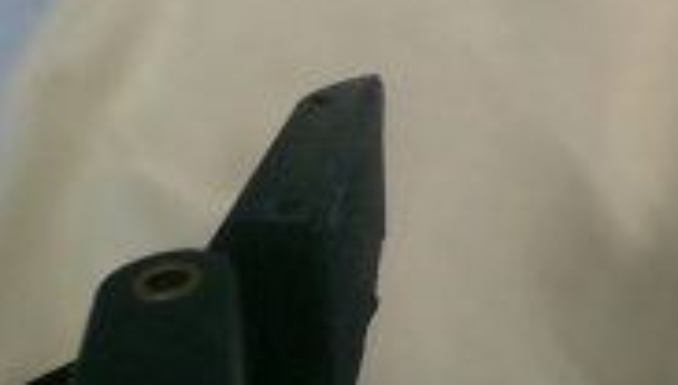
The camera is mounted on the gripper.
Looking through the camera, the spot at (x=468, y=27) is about 16.5 centimetres away.
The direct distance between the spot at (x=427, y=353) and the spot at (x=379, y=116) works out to 5.6 centimetres.
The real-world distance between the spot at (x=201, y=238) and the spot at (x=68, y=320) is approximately 3.0 centimetres.
